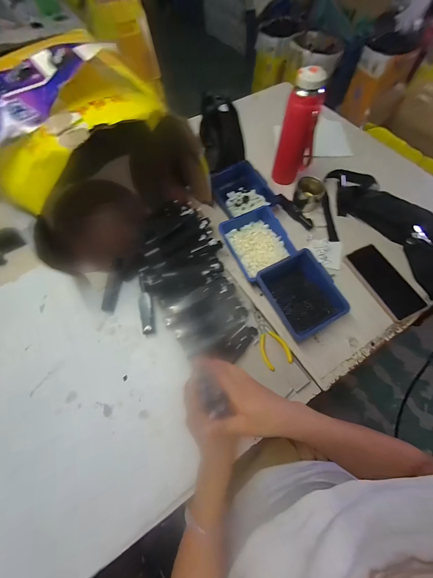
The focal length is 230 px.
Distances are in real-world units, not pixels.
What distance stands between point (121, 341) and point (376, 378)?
1.168m

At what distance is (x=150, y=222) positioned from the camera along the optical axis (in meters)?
0.483

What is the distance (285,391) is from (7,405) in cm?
48.8

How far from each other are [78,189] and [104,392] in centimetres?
38.6

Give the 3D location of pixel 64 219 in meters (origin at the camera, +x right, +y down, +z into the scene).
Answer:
(-0.291, -0.133, 0.445)

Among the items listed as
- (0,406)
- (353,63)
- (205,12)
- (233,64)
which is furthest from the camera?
(233,64)

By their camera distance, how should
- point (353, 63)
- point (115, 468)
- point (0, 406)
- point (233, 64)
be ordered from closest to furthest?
point (115, 468)
point (0, 406)
point (353, 63)
point (233, 64)

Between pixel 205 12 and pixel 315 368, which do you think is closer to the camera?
pixel 315 368

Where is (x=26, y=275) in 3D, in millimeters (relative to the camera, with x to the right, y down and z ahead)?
(-433, -30, 527)

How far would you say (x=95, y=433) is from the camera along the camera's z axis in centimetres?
38.6

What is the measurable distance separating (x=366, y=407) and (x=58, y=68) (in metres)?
1.336

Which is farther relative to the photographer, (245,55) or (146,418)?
(245,55)

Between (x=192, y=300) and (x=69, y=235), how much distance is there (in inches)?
10.77

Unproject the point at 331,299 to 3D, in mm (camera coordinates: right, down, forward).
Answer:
(210, 19, 424)

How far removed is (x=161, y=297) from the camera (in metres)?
0.484

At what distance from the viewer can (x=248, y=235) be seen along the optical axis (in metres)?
0.497

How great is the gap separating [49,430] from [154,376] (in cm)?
18.7

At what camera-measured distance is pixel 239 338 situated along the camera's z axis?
0.430m

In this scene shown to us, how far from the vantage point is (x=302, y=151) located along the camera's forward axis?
51.0 centimetres

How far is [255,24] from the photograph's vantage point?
165.1cm

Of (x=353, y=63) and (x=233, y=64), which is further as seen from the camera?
(x=233, y=64)

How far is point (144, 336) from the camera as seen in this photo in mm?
459

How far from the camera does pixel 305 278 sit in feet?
1.460
